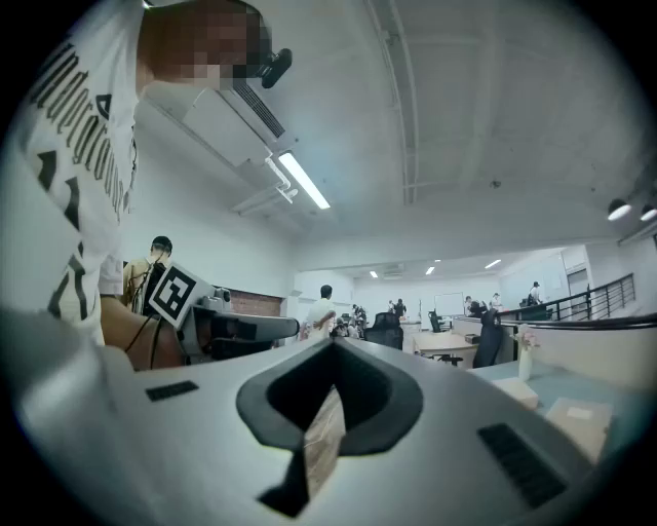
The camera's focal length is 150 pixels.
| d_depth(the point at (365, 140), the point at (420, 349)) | 1.2 feet. |
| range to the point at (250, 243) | 9.3 feet. |
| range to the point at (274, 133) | 4.1 feet. |
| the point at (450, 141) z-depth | 5.6 feet. |
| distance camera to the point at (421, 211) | 9.7 feet. |
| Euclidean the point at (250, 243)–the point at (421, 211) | 11.8 feet. |
